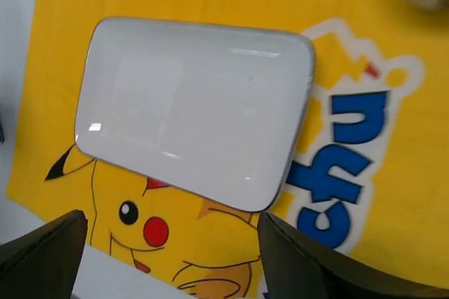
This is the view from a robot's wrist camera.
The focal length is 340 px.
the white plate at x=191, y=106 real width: 15cm.
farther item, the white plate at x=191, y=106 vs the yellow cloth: The white plate.
